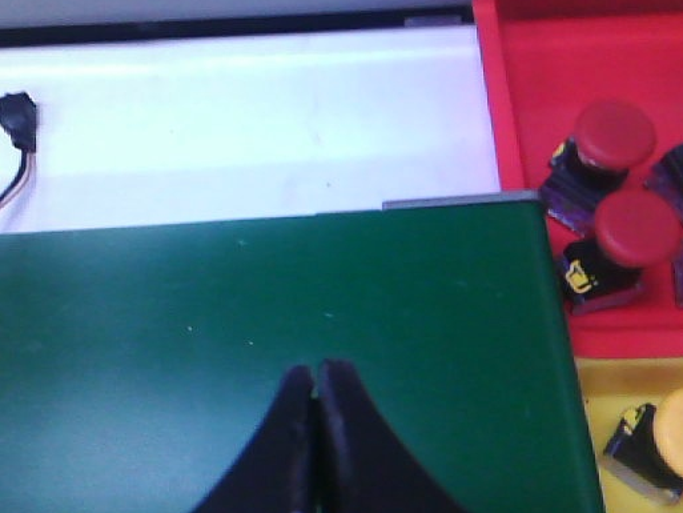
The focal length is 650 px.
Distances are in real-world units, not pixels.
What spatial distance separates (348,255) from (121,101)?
217 millimetres

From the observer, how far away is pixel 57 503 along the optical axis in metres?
0.27

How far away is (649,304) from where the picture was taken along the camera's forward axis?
0.36 meters

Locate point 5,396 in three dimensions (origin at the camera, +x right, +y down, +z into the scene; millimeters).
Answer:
(-146, 61, 283)

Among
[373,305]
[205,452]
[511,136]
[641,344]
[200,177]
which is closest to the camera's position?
[205,452]

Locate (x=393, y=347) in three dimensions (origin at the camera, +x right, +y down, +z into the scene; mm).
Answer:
(23, 40, 289)

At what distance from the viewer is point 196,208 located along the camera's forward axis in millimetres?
396

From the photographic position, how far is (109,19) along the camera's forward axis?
44.1cm

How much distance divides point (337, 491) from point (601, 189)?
0.996ft

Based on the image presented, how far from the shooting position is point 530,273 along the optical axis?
30.0 cm

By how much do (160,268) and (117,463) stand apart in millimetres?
86

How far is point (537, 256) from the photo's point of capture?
0.995ft

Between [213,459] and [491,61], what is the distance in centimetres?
27.4

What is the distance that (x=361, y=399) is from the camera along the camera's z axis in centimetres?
9.8

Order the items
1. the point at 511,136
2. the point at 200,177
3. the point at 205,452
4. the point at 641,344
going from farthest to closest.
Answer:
1. the point at 200,177
2. the point at 511,136
3. the point at 641,344
4. the point at 205,452

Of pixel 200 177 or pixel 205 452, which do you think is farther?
pixel 200 177

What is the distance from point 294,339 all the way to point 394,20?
0.26 m

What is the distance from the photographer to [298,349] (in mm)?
290

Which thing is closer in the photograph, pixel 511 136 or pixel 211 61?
pixel 511 136

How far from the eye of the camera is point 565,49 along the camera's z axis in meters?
0.43

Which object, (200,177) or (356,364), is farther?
(200,177)

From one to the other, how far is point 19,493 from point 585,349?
0.854ft

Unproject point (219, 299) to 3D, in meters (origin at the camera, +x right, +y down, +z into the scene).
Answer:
(-0.056, 0.020, 0.299)
